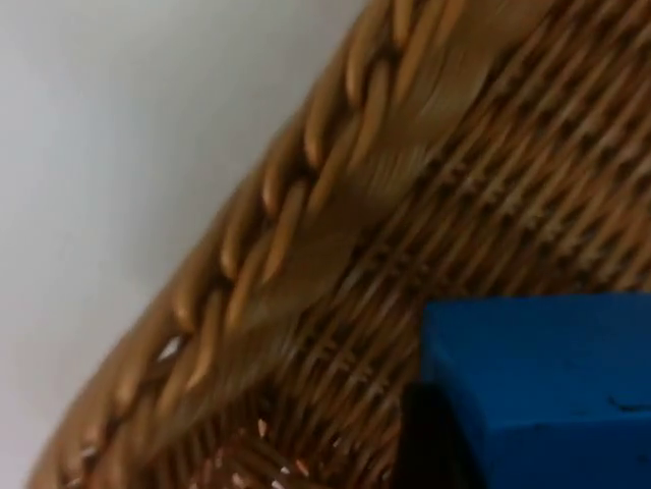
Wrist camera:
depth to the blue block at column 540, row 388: 10.1 cm
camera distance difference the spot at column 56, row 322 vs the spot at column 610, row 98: 3.1 cm
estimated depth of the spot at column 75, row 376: 17.8 cm
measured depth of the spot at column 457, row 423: 10.6 cm
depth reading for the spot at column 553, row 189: 14.9 cm
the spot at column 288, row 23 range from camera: 15.8 cm
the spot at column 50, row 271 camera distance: 17.3 cm
